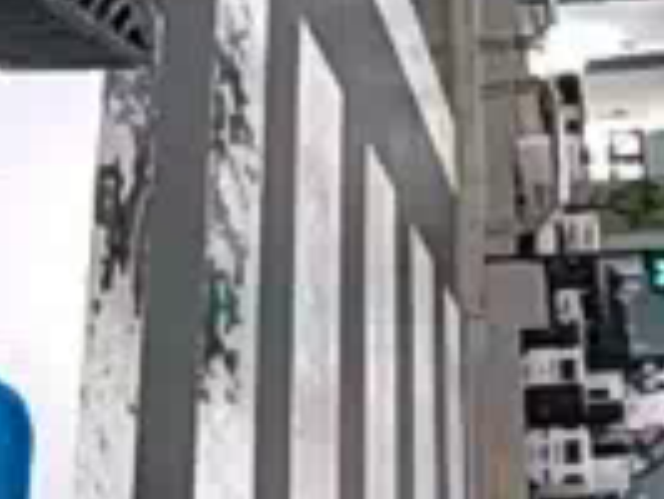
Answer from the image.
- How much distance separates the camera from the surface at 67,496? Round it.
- Estimated at 0.71 m.
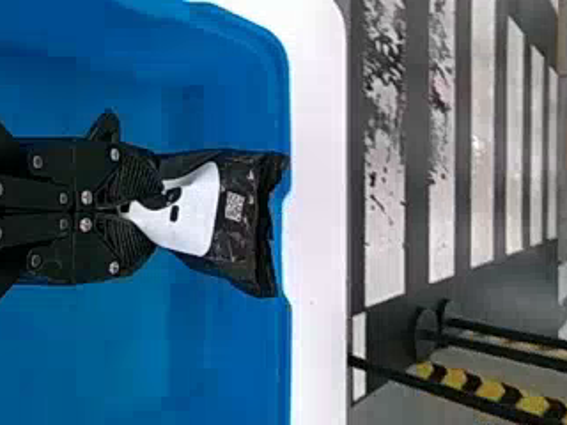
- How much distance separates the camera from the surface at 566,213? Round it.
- Estimated at 5.43 m.
